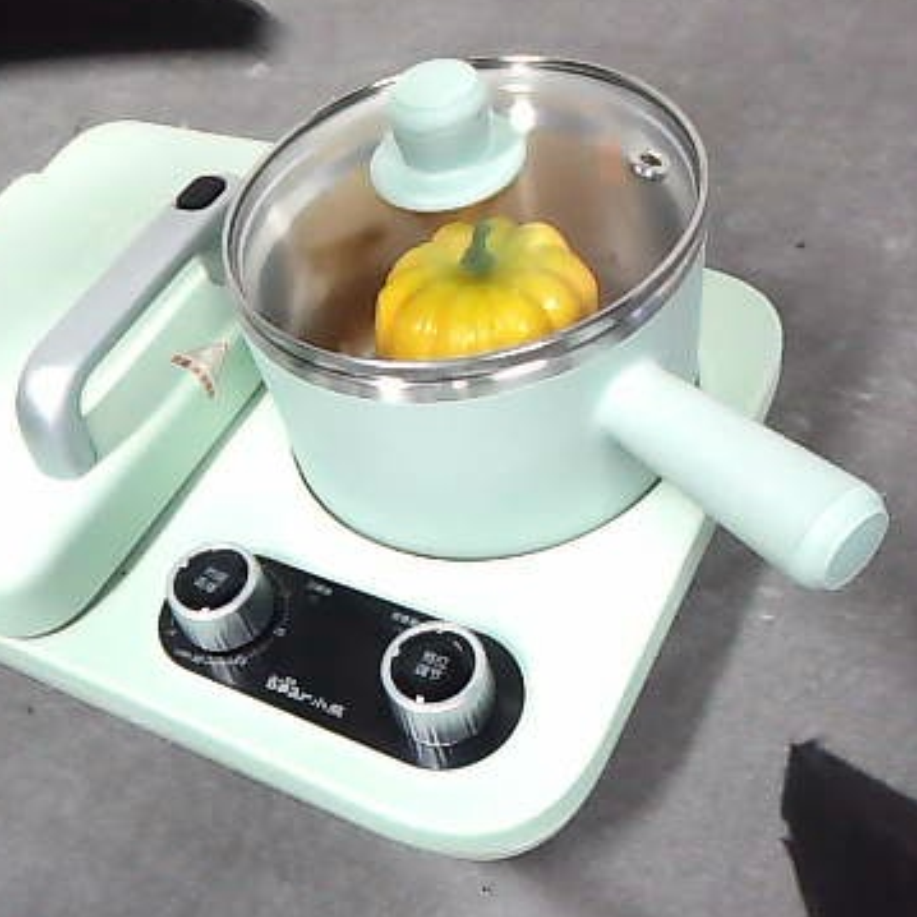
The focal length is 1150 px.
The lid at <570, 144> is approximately 0.098 m in width.
